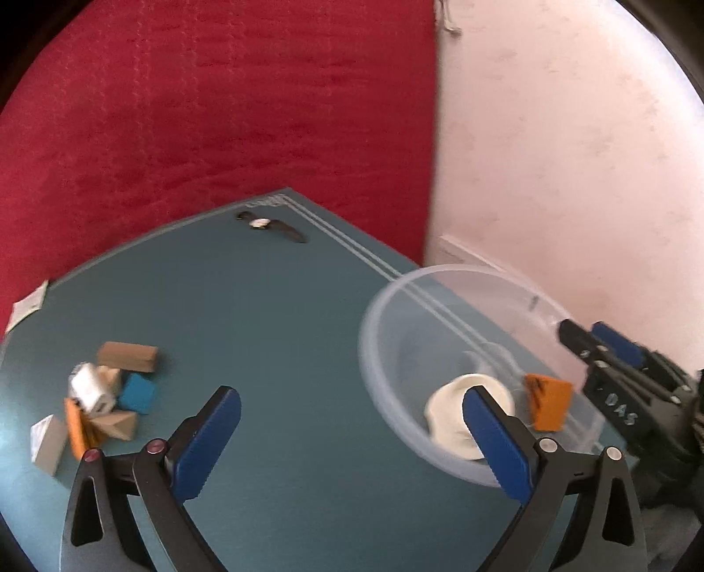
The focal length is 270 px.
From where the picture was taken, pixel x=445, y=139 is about 72 cm away.
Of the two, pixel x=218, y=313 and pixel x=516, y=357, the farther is pixel x=218, y=313.
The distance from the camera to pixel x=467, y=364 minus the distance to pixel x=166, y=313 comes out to -4 cm.
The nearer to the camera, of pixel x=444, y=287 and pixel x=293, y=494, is pixel x=293, y=494.
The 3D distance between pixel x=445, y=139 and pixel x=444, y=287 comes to 72 cm.
